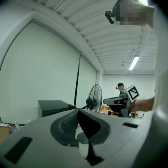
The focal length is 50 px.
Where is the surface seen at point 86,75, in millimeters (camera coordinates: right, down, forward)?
(91, -331, 2024)

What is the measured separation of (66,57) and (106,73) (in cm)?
330.3

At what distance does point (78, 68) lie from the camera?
161.4cm

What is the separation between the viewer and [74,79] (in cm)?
149.8

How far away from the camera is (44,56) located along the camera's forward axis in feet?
2.38

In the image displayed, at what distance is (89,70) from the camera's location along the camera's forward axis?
7.440 feet

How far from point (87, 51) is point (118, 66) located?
223.6 centimetres

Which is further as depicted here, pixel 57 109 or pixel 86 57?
pixel 86 57

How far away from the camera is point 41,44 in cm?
62.2

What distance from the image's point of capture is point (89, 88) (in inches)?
89.51

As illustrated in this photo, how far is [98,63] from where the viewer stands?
2.64 meters

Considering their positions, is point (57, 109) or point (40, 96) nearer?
point (57, 109)

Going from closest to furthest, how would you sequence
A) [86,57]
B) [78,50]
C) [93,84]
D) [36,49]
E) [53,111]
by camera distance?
[53,111] < [36,49] < [78,50] < [86,57] < [93,84]

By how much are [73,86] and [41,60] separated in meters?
1.05

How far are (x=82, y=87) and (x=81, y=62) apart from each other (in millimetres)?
924

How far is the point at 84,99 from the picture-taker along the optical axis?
75.02 inches

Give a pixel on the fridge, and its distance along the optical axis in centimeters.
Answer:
[52,106], 44.4 centimeters

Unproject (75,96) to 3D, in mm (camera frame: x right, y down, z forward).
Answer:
(-239, 366, 1459)
